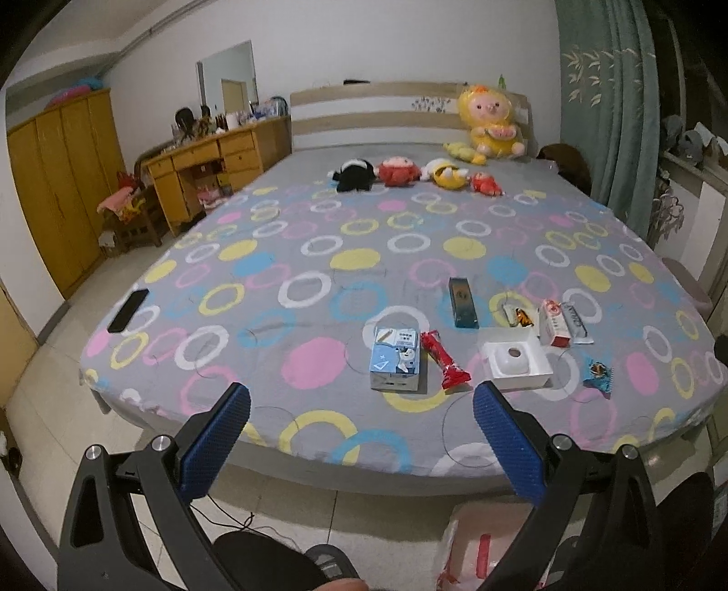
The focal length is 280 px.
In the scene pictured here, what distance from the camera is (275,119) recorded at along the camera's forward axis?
5.292 ft

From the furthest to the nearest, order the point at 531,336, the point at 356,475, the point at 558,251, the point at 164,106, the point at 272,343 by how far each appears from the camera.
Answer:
the point at 164,106 > the point at 558,251 > the point at 272,343 > the point at 531,336 > the point at 356,475

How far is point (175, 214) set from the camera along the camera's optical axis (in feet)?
6.247

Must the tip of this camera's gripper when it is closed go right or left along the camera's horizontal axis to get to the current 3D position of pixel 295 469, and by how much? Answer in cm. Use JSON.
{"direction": "left", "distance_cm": 9.3}

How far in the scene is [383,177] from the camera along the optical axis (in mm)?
1010

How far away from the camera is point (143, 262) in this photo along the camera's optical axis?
1829mm

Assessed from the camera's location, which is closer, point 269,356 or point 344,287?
point 269,356

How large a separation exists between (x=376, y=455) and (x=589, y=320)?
1.576ft

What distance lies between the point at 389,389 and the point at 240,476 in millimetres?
627

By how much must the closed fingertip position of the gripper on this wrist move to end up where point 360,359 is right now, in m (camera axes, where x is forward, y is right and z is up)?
(0.282, 0.000, -0.046)

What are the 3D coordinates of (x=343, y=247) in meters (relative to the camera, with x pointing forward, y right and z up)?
(0.680, -0.044, 0.145)

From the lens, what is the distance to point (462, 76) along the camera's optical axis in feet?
4.606

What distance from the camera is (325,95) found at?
1605 mm

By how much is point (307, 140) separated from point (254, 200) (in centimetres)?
112.8

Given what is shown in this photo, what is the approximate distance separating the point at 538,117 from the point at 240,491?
269.2cm

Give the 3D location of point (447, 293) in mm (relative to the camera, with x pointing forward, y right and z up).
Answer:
(513, 163, 23)

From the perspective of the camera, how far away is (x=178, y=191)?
176.6 centimetres

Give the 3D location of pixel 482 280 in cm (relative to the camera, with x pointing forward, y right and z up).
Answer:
(53.7, 25.2, 5.2)

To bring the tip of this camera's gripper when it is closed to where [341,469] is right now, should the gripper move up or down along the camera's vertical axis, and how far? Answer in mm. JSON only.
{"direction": "down", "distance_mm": 174}

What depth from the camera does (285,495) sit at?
62.3cm

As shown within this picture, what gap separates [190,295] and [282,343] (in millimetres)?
315

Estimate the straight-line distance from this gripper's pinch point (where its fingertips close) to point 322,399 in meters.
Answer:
0.256

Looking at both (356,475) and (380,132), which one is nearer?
(356,475)

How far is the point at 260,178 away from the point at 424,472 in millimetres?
1549

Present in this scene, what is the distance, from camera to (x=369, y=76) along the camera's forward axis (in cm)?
153.1

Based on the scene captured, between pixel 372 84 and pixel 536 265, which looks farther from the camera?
pixel 372 84

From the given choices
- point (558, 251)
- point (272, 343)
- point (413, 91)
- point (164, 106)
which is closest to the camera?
point (272, 343)
